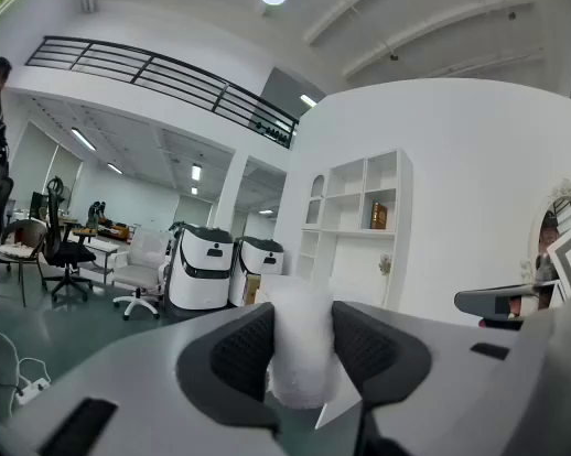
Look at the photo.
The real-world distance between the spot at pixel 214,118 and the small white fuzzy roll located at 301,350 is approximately 3.06 m.
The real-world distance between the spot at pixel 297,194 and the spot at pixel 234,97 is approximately 2.21 m.
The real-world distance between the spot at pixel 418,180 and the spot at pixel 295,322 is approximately 1.41 m.
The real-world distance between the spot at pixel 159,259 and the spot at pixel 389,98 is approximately 3.18 m.
